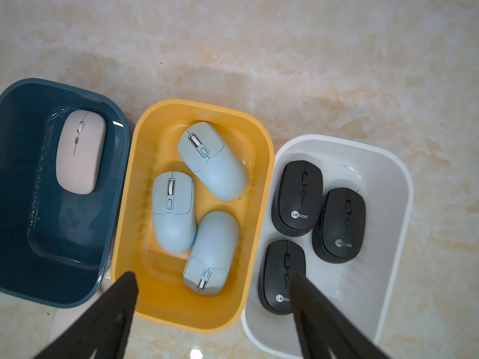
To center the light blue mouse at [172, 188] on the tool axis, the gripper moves 5.6 centimeters to the left and 4.7 centimeters down.
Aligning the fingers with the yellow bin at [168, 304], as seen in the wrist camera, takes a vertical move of 16.9 centimeters down.
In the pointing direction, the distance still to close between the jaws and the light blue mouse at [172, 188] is 16.6 centimeters.
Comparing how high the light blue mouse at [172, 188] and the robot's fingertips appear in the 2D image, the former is higher.
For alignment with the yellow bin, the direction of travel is left.
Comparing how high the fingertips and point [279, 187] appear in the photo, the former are lower.
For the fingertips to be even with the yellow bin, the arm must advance 9.9 centimeters.
